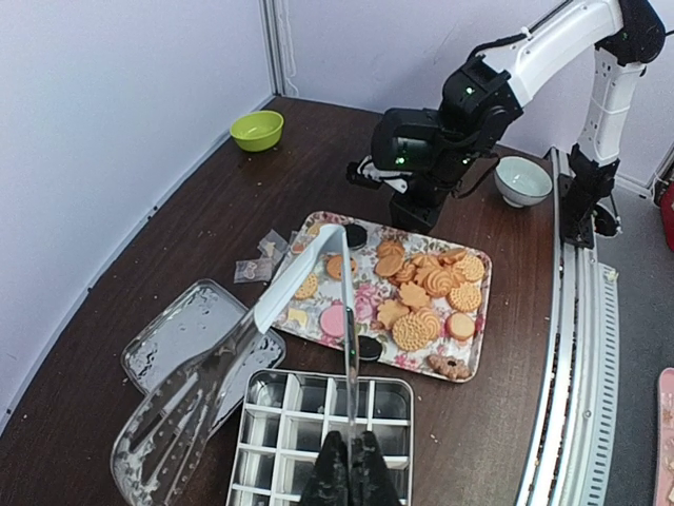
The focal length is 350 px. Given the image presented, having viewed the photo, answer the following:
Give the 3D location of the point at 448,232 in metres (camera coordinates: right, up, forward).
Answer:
(0.165, 0.051, 0.560)

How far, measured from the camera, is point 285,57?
0.822 metres

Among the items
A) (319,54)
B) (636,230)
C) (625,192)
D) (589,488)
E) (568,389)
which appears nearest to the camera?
(589,488)

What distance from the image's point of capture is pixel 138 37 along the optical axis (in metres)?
0.447

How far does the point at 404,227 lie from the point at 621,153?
585 mm

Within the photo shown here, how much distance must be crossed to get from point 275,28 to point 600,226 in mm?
868

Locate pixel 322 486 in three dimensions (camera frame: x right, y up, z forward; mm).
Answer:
(-5, -47, 65)

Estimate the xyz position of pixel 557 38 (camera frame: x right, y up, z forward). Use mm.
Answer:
(221, 236, 275)

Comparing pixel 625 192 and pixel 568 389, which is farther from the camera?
pixel 625 192

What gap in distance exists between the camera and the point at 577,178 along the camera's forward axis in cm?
52.6

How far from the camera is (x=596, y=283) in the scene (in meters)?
0.490

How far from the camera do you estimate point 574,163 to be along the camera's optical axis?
50.6 cm

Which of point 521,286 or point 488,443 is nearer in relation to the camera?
point 488,443

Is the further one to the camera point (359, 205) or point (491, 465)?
point (359, 205)

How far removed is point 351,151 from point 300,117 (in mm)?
187

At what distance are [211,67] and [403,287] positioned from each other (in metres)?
0.601

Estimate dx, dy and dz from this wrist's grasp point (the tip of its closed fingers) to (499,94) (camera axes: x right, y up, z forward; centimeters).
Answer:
(15.5, 22.5, 21.7)

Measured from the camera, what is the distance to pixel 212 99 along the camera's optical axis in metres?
0.684

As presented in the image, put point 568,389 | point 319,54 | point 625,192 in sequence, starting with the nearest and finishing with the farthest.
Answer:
1. point 568,389
2. point 625,192
3. point 319,54

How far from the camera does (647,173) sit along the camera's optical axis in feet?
2.028

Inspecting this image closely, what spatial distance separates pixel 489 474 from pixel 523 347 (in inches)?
7.08

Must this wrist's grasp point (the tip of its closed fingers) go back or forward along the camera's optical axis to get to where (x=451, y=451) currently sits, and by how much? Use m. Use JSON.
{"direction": "forward", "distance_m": 0.271}

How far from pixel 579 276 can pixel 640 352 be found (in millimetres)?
165

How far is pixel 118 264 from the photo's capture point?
53.3 centimetres

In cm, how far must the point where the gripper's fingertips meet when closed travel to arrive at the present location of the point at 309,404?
32.2

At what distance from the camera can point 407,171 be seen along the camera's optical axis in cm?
38.0

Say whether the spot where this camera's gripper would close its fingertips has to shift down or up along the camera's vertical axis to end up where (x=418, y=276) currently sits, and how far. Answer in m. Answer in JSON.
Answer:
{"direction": "up", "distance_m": 0.035}
